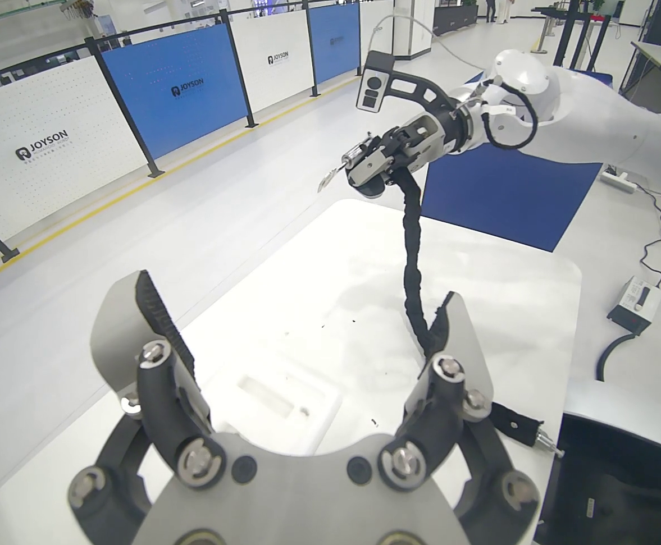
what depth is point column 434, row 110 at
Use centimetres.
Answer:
About 35 cm
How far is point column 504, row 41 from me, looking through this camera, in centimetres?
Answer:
About 462 cm
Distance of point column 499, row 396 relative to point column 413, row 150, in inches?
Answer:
About 14 in
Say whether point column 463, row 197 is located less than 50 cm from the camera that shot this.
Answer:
No
